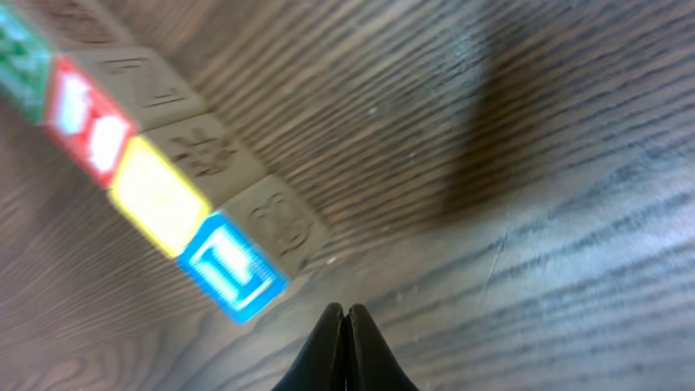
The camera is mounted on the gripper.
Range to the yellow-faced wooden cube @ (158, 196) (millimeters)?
102 mm
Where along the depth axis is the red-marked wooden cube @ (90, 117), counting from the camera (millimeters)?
101 mm
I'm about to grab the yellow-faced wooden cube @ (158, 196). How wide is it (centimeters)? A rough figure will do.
3 cm
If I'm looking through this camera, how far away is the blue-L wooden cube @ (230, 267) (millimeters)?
103 mm
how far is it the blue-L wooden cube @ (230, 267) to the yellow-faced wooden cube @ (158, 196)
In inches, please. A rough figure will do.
1 in
